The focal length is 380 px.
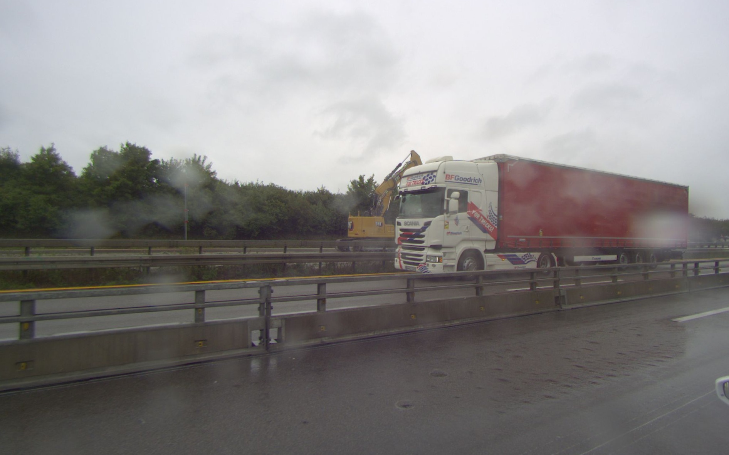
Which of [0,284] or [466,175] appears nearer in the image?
[0,284]

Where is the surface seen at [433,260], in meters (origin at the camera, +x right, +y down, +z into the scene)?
(2.31, 1.06, 12.75)

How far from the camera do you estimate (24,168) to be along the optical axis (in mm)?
28276

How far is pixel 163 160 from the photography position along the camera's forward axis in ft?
112

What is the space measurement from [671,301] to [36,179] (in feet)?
127

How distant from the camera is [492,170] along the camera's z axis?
495 inches

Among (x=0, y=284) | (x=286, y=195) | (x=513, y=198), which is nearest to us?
(x=0, y=284)

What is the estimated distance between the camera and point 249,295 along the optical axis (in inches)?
320

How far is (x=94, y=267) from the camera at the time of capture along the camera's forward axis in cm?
1024

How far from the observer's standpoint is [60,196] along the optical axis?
2949 centimetres

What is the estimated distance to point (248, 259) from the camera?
39.1 ft

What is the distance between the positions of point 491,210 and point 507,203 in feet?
2.63

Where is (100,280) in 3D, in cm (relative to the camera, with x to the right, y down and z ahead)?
(-695, 133, 1002)

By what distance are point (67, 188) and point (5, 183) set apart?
359cm

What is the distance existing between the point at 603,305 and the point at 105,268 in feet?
42.3

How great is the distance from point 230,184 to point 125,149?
9872 millimetres

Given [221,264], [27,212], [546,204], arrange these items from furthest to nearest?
1. [27,212]
2. [546,204]
3. [221,264]

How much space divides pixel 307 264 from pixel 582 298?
8515 mm

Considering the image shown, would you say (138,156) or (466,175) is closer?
(466,175)

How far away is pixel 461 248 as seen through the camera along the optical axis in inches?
472

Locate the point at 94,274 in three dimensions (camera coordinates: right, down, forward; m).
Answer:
(-7.28, 1.22, 10.26)

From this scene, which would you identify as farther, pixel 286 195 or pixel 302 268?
pixel 286 195

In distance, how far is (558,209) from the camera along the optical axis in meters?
14.1
